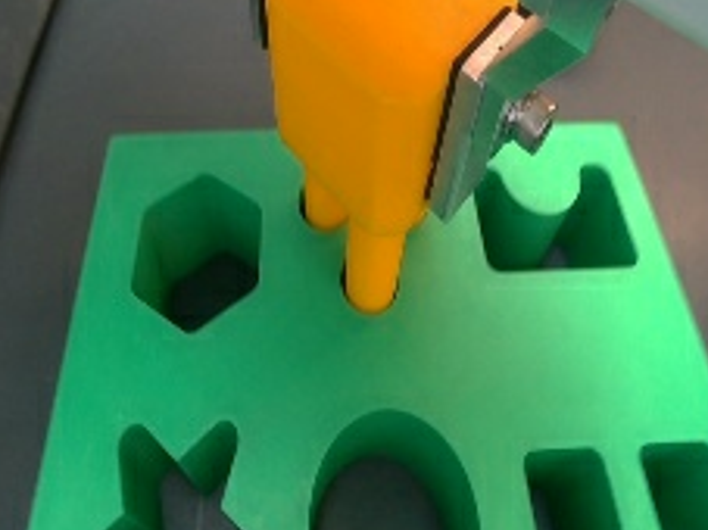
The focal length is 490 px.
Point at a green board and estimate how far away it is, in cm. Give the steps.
Pixel: (541, 350)
Edges: (67, 356), (706, 356)
Apparent span = 706 − 67 = 639 px
True span ≈ 22.9 cm
Depth = focal length × true span / apparent span = 490 × 22.9 / 639 = 17.6 cm
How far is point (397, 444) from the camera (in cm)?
18.8
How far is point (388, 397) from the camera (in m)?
0.17
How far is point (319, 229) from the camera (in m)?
0.20
